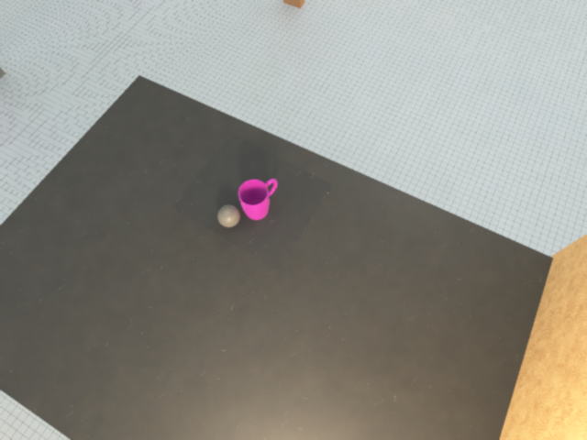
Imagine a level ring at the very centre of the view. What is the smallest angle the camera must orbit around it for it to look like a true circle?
approximately 25°

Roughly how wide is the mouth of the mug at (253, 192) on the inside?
approximately 7 cm

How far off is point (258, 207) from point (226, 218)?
approximately 9 cm

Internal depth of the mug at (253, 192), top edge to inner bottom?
approximately 9 cm

